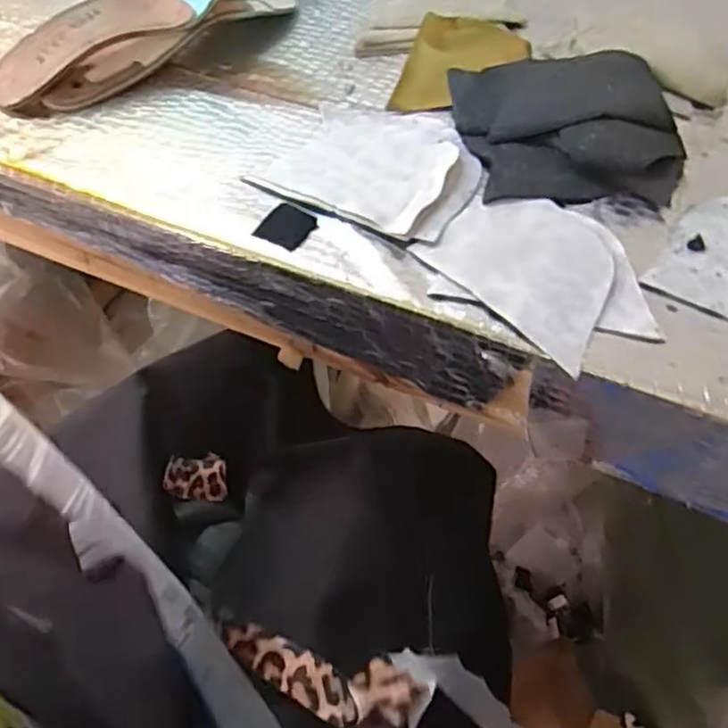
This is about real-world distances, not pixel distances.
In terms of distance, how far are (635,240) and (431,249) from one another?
11.7 cm

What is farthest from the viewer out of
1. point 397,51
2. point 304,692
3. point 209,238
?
point 397,51

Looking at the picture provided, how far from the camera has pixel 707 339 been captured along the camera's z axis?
35.7 cm

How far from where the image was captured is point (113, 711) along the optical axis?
0.360 m

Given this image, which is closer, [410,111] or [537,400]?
[537,400]

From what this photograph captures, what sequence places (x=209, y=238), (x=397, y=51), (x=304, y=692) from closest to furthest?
1. (x=304, y=692)
2. (x=209, y=238)
3. (x=397, y=51)

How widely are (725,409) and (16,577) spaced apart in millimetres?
391

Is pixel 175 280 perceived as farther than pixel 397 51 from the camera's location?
No

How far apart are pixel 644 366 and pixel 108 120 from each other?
383mm

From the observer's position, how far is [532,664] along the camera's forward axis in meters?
0.834

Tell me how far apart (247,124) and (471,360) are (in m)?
0.235

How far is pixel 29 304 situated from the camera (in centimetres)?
99.4

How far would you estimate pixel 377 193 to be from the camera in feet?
1.379

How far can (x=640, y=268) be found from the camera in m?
0.384

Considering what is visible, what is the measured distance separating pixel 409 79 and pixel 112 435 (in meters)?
0.321

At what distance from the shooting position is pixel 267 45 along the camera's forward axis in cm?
53.4

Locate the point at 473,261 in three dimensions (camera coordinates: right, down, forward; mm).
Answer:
(61, -57, 390)

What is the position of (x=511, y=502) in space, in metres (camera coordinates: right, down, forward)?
(0.179, 0.169, 0.844)

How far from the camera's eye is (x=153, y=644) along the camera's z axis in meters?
0.374

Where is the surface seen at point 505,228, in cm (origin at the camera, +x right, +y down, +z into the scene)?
(8.2, -7.9, 40.4)

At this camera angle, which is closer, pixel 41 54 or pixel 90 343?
pixel 41 54

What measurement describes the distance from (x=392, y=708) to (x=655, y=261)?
0.277m

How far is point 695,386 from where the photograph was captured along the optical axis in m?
0.341
